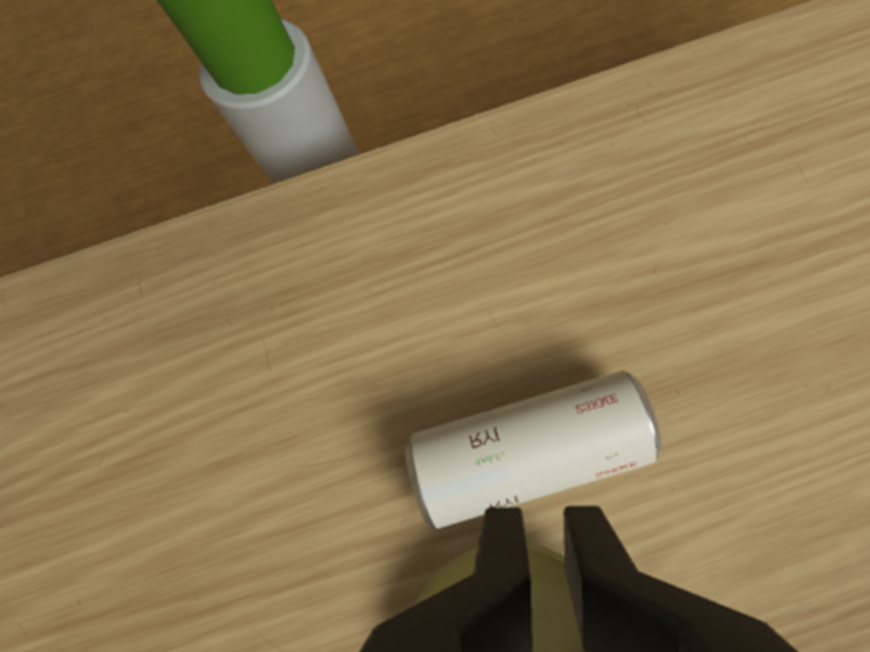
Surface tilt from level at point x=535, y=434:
5°
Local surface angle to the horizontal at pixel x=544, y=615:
2°
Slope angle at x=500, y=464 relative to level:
16°
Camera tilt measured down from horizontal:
69°
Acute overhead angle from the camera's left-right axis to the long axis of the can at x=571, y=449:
15°
